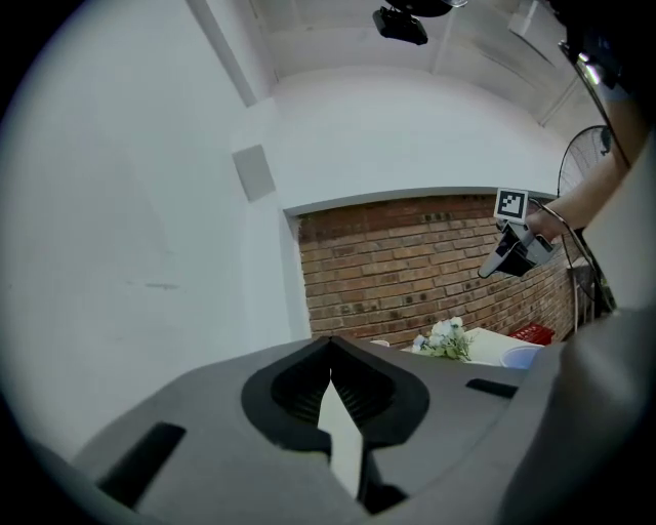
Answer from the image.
Prompt: what is distance of the spot at pixel column 323, row 324 to the camera
Response: ~73.5 centimeters

Prompt: Estimate depth: the spot at pixel column 400, row 176.
Response: ~65.2 centimeters

Prompt: How far back from the lens is the spot at pixel column 364, row 156?
Response: ~68.3 centimeters

